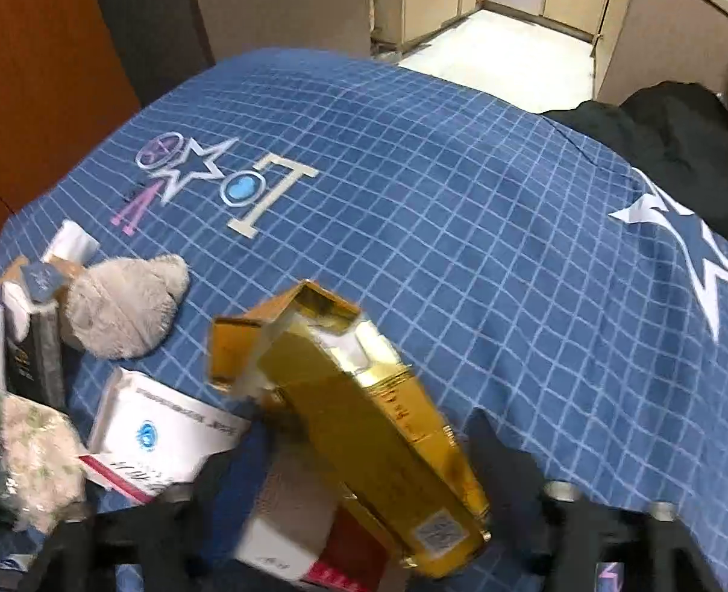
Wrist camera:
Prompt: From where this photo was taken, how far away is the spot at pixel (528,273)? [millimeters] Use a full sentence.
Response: Measured from the camera, the spot at pixel (528,273) is 154 millimeters away.

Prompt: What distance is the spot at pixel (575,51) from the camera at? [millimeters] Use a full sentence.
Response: Relative to the camera, the spot at pixel (575,51) sits at a depth of 1624 millimeters.

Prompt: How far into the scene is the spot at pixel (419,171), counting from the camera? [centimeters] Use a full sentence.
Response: Measured from the camera, the spot at pixel (419,171) is 19.0 centimeters away.

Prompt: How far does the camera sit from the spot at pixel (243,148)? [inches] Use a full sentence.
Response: Measured from the camera, the spot at pixel (243,148) is 8.4 inches away.

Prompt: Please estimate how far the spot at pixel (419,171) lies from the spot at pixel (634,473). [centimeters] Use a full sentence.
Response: The spot at pixel (634,473) lies at a distance from the spot at pixel (419,171) of about 17.7 centimeters.

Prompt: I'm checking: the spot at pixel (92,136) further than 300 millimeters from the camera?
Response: Yes

